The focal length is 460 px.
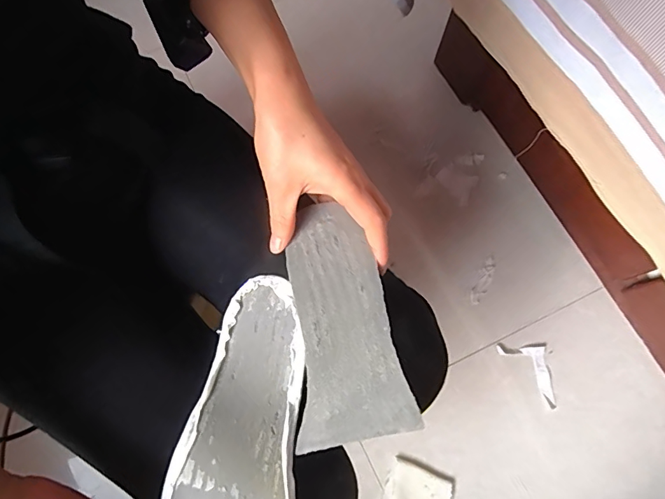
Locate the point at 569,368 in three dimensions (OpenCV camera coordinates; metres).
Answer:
(0.389, 0.197, 0.777)

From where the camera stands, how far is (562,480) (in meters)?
0.72

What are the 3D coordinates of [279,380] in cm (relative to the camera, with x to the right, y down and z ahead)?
(-3.9, 9.4, 32.4)

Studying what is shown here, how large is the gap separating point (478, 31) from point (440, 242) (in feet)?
1.26

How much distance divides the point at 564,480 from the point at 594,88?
1.901ft

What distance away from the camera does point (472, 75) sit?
0.84m

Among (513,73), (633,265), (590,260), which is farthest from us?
(590,260)

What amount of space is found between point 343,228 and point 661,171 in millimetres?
350

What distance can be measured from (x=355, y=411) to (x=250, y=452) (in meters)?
0.07

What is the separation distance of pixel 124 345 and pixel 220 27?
246 millimetres

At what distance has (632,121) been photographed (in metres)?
0.48

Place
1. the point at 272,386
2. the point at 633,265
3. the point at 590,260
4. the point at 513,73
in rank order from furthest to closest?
the point at 590,260, the point at 633,265, the point at 513,73, the point at 272,386

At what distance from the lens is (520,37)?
550 mm

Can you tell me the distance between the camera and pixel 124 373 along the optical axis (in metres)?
0.33

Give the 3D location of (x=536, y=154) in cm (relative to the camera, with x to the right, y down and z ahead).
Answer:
(33.8, -15.8, 78.2)

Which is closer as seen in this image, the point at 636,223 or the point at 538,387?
the point at 636,223

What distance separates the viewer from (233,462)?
0.29 meters

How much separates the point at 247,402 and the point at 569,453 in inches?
25.11

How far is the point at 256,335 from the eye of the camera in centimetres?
33.9

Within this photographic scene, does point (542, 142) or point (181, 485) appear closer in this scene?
point (181, 485)

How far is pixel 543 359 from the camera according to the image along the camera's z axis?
775 mm

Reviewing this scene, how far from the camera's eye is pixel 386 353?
1.019ft

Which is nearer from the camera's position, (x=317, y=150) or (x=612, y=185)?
(x=317, y=150)
